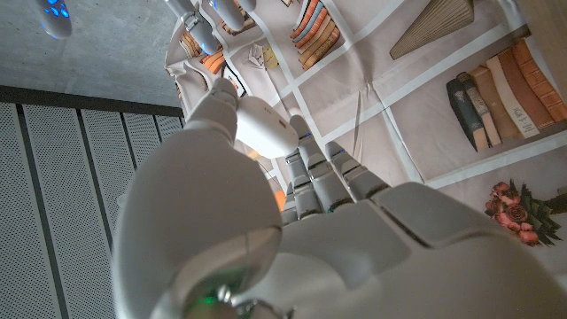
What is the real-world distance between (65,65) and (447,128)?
1.43 meters

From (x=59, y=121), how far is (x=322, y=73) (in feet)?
4.31

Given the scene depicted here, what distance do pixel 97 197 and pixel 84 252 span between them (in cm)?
24.8

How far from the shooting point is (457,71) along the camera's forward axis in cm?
32.7

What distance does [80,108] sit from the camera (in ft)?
3.56

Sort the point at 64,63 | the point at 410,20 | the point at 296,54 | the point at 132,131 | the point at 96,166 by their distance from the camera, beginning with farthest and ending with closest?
the point at 132,131
the point at 96,166
the point at 64,63
the point at 296,54
the point at 410,20

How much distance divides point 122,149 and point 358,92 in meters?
1.35

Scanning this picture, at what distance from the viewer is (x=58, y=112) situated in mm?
1000

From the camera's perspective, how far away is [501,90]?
0.31 meters

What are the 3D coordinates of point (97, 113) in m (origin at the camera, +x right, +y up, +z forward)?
(-1.054, 0.271, 1.142)

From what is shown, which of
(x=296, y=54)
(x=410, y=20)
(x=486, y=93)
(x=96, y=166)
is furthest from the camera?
(x=96, y=166)

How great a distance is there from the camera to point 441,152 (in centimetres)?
35.1

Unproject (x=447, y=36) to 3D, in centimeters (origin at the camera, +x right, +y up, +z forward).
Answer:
(28.6, 19.9, 33.4)

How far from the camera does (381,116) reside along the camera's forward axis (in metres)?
0.41

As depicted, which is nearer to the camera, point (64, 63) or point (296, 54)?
point (296, 54)

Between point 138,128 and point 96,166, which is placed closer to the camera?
point 96,166

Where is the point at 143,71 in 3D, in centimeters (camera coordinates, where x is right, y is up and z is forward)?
(-76.4, 48.5, 111.5)

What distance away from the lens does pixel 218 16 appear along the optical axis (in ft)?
2.17

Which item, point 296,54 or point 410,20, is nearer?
point 410,20

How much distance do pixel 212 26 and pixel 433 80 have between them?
0.67 m

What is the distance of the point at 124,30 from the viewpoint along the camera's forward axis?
0.85m

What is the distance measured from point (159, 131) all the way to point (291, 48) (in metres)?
1.28

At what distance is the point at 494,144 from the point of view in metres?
0.32
